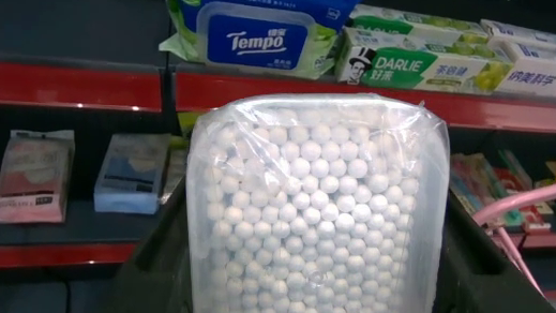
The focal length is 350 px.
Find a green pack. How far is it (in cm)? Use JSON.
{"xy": [387, 60], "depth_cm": 39.8}
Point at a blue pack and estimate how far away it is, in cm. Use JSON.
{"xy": [265, 29], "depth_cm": 33.7}
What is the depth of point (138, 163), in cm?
71.9
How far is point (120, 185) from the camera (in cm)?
68.5
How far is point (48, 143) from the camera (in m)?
0.709
